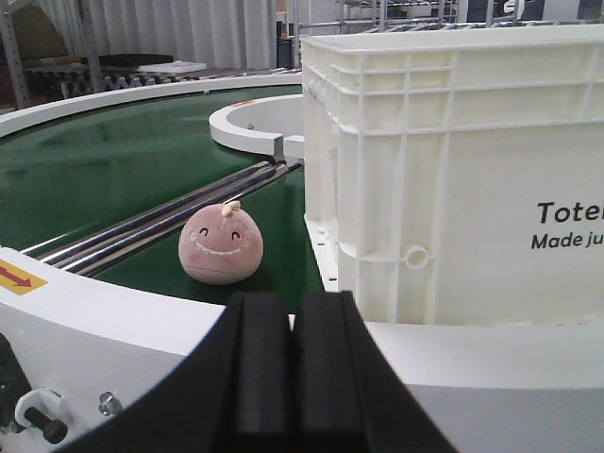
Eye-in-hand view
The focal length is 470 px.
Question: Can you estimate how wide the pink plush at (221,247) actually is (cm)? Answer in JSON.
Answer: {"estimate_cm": 7.9}

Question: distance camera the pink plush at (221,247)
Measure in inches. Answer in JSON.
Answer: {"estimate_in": 16.6}

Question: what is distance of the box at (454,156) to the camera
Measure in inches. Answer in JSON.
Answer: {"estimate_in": 11.6}

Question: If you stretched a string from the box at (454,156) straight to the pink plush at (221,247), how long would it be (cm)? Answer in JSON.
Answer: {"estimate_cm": 21.9}

